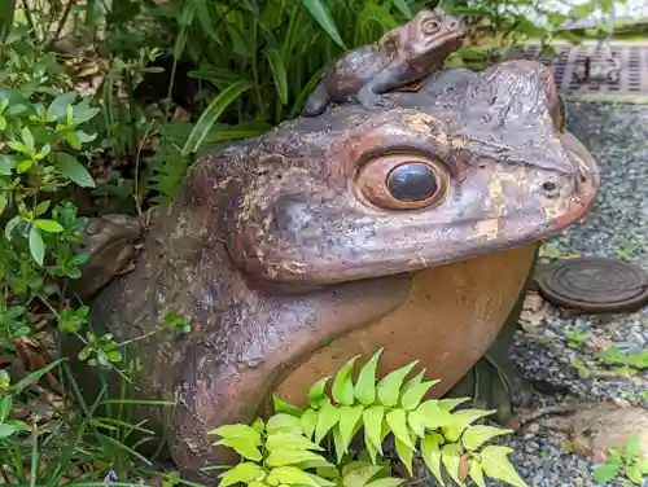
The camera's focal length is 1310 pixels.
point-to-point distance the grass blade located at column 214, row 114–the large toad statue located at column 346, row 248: 72 cm
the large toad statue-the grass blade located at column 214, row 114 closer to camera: the large toad statue
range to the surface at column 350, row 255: 140 cm
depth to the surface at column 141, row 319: 166 cm
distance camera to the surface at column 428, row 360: 156 cm
